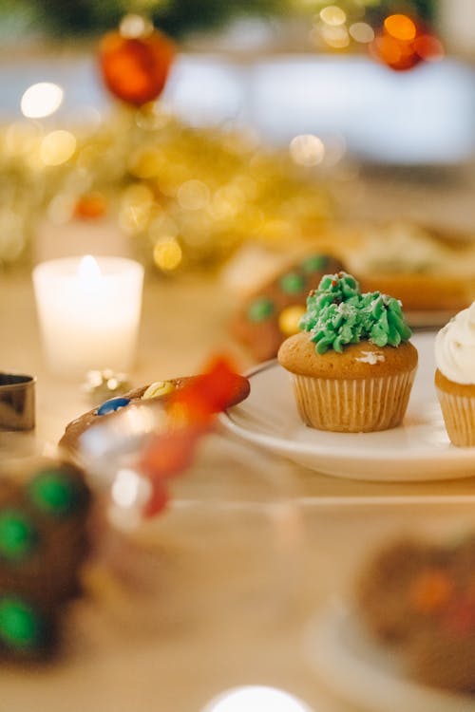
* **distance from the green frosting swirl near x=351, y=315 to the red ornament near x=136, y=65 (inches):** 16.7
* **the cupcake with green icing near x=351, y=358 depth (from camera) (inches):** 31.8
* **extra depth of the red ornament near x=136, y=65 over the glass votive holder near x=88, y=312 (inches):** 6.3
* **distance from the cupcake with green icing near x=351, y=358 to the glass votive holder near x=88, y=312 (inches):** 9.6
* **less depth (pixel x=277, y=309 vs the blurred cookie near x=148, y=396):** blurred cookie near x=148, y=396
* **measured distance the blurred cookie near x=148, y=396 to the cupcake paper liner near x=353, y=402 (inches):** 3.9
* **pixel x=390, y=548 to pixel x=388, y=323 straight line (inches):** 8.1
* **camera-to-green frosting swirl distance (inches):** 31.6
